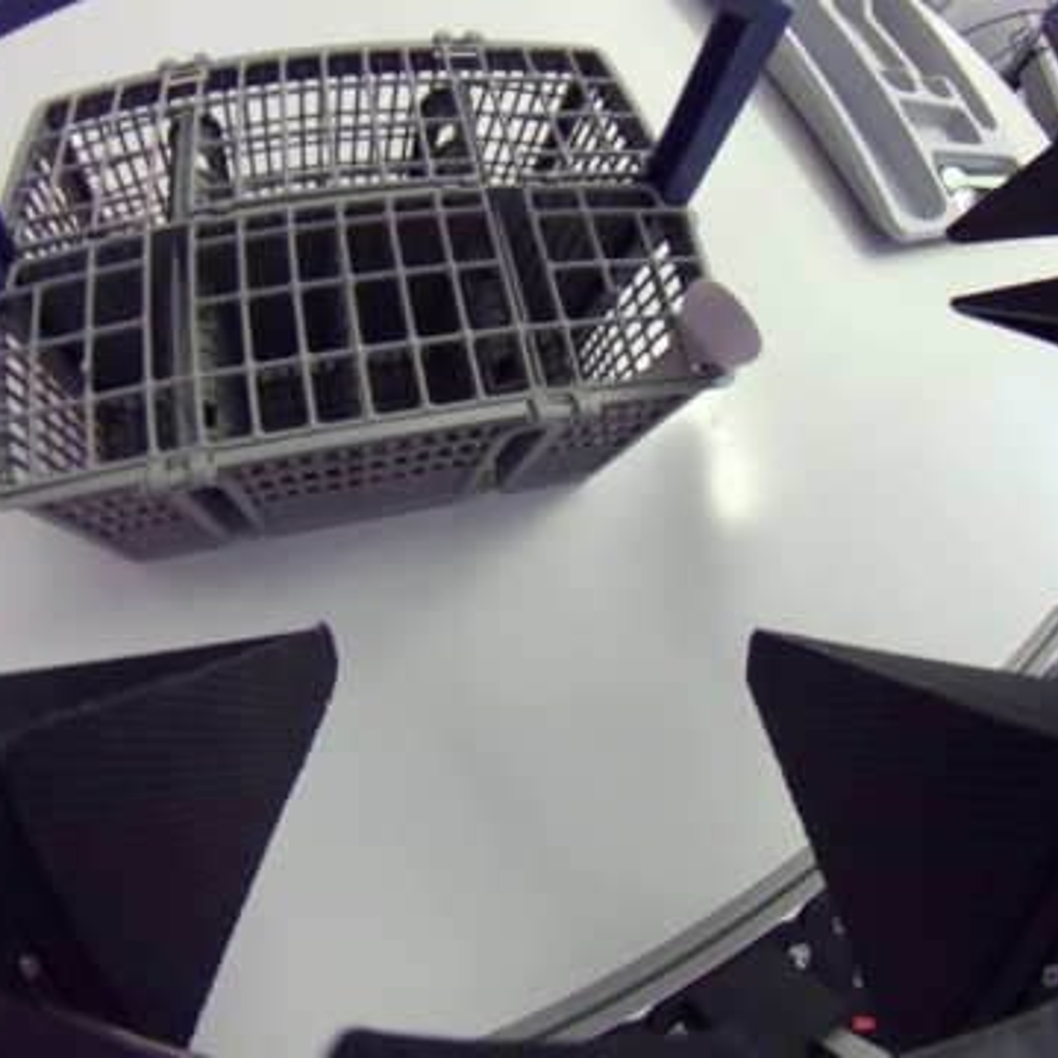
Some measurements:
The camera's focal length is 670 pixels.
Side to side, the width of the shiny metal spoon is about 2.6 cm.
